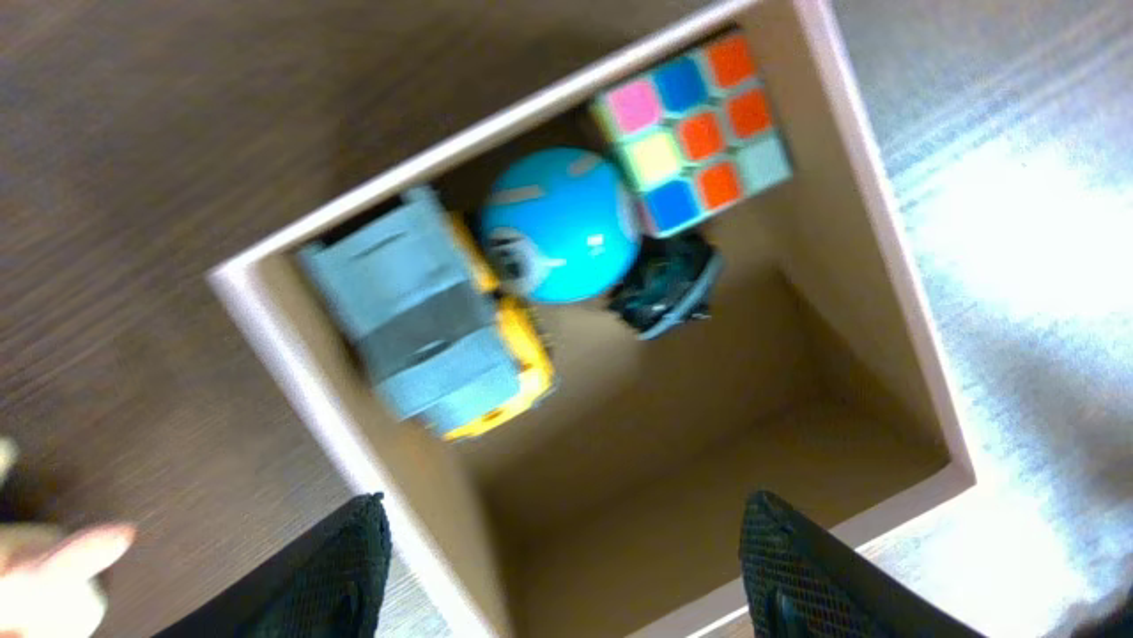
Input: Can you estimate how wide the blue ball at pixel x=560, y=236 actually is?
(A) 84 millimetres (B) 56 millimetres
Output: B
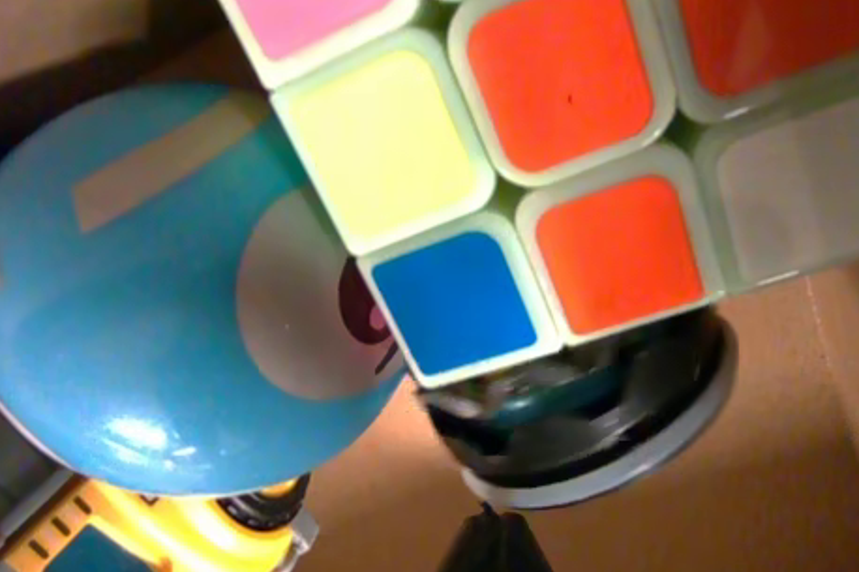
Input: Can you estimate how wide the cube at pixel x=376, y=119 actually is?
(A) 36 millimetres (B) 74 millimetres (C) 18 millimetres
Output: C
